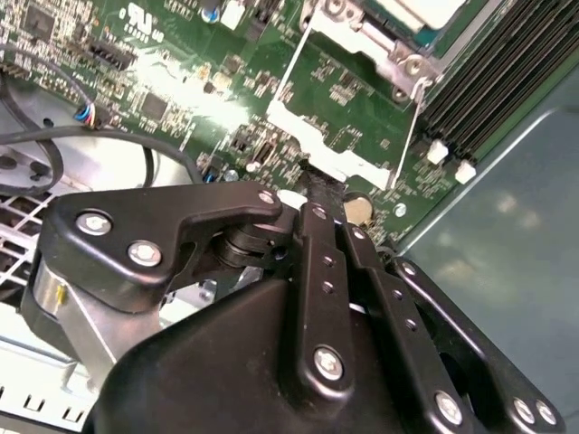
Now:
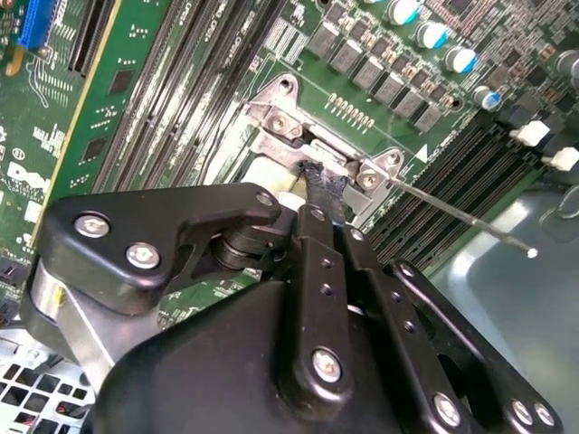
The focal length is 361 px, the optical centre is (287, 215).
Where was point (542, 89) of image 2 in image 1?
out of view
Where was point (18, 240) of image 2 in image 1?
[122, 12]
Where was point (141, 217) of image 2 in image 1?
on the gripper
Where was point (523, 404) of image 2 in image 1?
on the gripper
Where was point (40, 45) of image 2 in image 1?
out of view
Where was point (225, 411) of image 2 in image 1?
on the gripper
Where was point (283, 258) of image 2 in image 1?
moved
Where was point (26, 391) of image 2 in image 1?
hidden
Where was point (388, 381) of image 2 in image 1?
on the gripper
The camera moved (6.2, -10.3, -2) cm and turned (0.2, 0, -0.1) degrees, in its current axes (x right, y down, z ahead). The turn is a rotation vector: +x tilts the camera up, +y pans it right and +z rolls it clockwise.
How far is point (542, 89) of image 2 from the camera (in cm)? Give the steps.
In image 1: out of view, so can't triangulate
Estimated depth ≈ 14.1 cm
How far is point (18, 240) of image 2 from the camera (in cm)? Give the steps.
In image 1: (122, 12)
Lens distortion: small
With the camera's turn undone = (122, 12) rotated by (-0.2, 0, 0.1) degrees = (123, 13)
Shift in y = 13 − 240 = -227 px
Pixels from centre = 13 − 215 = -202 px
Depth = (focal length × move down − pixels from centre × move ahead) ÷ shift = (361 × (-10.3) − (-202) × (-2)) ÷ (-227) = (-3718.3 − 404) ÷ (-227) = -4122.3 ÷ (-227) = 18.2 cm
